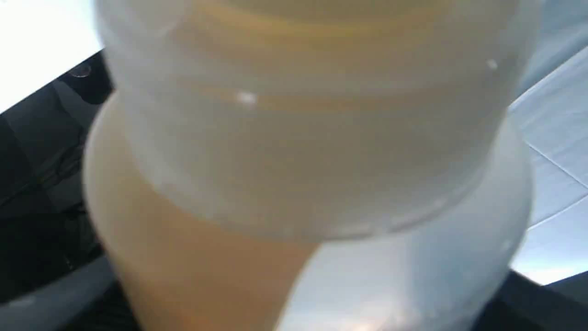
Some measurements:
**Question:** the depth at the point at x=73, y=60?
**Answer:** 29.4 centimetres from the camera.

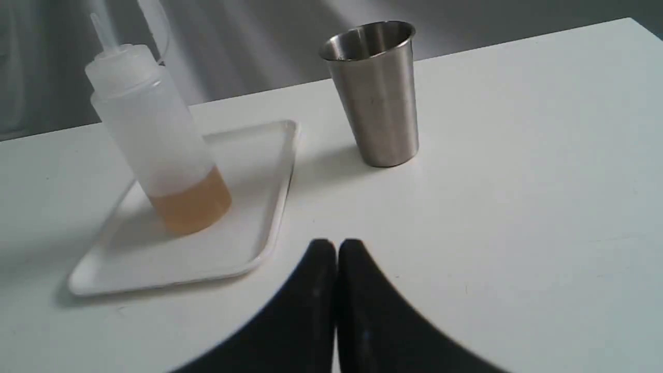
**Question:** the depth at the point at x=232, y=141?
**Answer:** 60.1 centimetres from the camera.

